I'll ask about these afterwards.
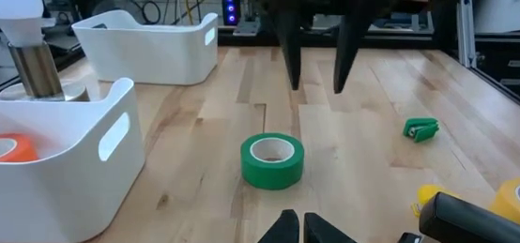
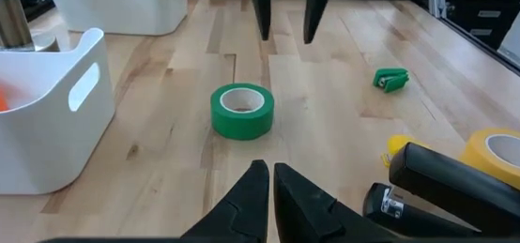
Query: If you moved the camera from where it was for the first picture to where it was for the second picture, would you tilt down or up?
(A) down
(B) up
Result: A
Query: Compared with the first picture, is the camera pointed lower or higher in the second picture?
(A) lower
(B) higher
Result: A
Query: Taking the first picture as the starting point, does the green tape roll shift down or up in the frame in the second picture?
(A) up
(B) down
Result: A
